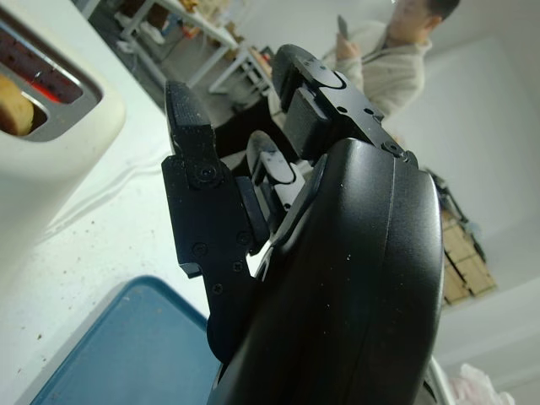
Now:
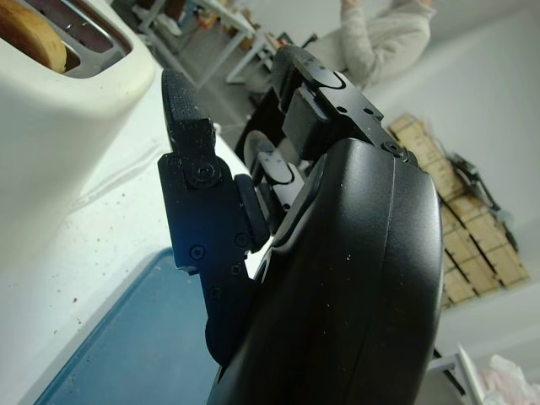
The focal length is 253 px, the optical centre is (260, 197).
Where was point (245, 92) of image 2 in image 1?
[228, 102]
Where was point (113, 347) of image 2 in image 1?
[78, 384]
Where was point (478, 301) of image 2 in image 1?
[449, 309]
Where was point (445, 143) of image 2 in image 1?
[417, 158]
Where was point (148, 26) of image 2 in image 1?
[130, 34]
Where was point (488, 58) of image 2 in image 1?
[458, 80]
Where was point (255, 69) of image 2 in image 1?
[238, 80]
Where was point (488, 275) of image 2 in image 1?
[458, 284]
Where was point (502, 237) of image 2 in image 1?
[470, 248]
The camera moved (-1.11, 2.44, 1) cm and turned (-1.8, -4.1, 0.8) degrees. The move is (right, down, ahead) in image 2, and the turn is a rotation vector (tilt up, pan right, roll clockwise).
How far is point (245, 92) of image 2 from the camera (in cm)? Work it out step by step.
Match in image 1: (228, 102)
Lens distortion: small
Without the rotation = (228, 102) rotated by (1.8, 4.1, -0.8) degrees = (245, 94)
Parallax in y = 94 - 92 = 2 px, too small to triangulate
Depth by eye ~ 327.9 cm
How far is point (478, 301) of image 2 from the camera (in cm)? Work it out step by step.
Match in image 1: (449, 309)
Lens distortion: small
Without the rotation = (449, 309) rotated by (1.8, 4.1, -0.8) degrees = (478, 303)
Parallax in y = 303 - 301 = 2 px, too small to triangulate
Depth by eye ~ 251.0 cm
